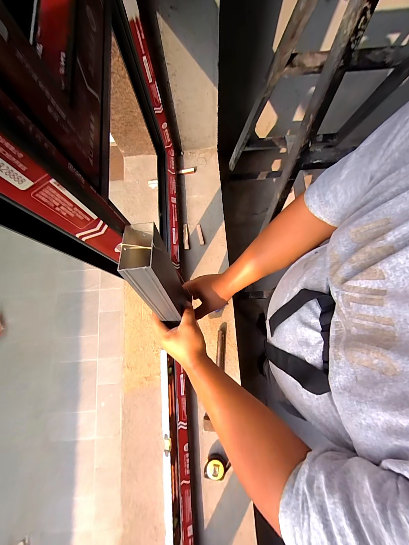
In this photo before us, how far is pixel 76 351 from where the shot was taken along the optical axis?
1.935m

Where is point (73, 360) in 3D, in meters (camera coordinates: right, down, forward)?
(-1.157, 0.784, 1.935)

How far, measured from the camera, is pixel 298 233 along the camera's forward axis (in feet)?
1.441

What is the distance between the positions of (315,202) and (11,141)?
1.325ft

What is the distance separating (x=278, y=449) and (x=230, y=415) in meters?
0.074

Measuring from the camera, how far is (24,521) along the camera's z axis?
168.2 cm

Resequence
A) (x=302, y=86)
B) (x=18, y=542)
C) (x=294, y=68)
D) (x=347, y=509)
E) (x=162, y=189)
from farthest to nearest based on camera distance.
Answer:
(x=18, y=542) > (x=302, y=86) > (x=162, y=189) > (x=294, y=68) > (x=347, y=509)

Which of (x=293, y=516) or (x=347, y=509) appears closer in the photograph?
(x=347, y=509)

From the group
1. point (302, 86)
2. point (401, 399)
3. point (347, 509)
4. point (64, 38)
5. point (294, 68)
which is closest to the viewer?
point (401, 399)

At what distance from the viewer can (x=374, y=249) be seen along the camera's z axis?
0.743ft

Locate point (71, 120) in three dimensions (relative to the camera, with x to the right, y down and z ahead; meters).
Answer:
(-0.124, -0.142, 0.204)

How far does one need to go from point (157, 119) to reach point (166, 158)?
0.177m

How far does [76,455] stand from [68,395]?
1.490 ft

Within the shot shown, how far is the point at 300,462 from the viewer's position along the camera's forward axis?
0.280 meters

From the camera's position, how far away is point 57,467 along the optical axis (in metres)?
1.767

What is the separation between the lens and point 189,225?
964mm

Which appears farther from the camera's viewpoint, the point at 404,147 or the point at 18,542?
the point at 18,542

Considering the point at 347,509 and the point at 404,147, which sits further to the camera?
the point at 404,147

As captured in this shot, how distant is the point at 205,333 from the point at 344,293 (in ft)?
2.229

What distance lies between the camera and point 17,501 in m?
1.701

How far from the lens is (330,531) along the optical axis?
195 mm

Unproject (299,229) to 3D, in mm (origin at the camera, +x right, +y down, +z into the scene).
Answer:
(189, -86, 435)

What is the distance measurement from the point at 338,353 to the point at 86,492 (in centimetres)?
238.3
